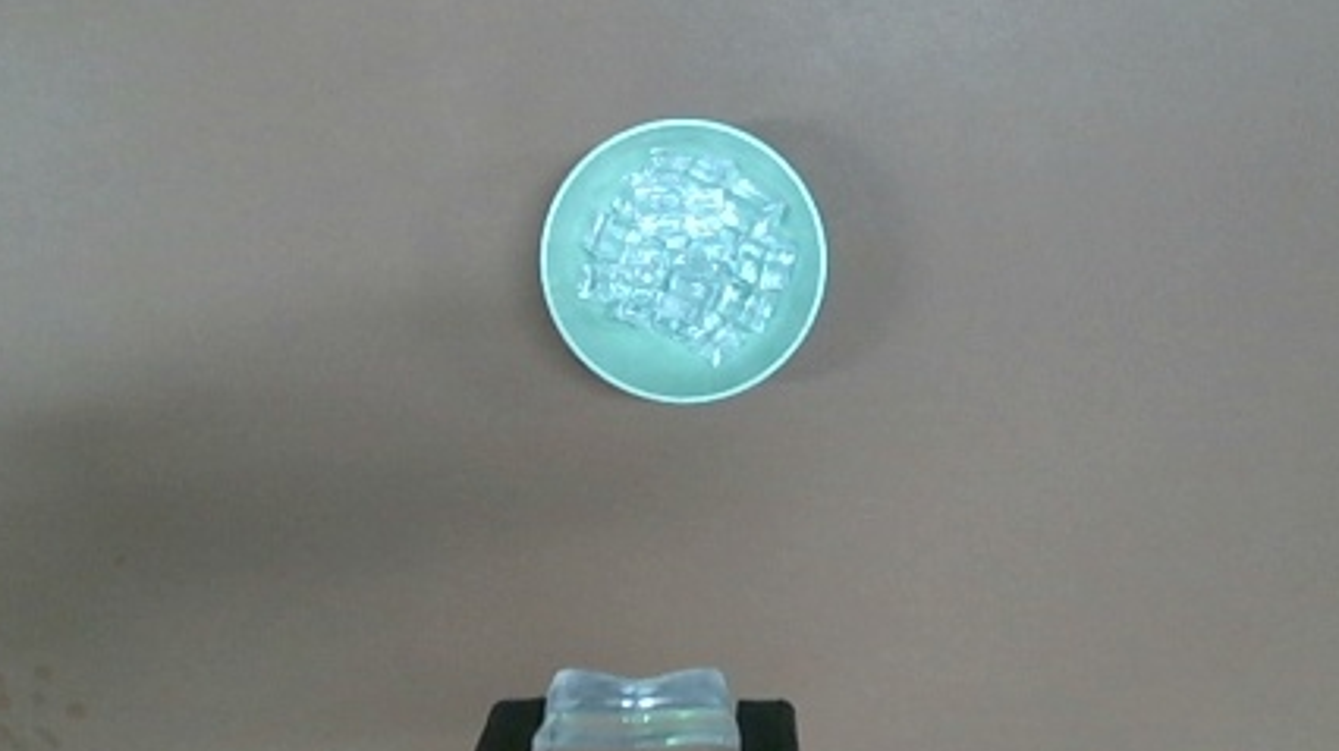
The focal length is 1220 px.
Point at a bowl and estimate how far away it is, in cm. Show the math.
Position in the image: (645, 366)
Opposite edges: (542, 262), (825, 262)
Size in the image = 825 - 542 = 283 px
Real size ≈ 13.4 cm
Depth = focal length × real size / size in the image = 1220 × 13.4 / 283 = 57.8 cm
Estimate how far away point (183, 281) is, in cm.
62.5
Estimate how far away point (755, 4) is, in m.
0.597
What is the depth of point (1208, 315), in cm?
61.8
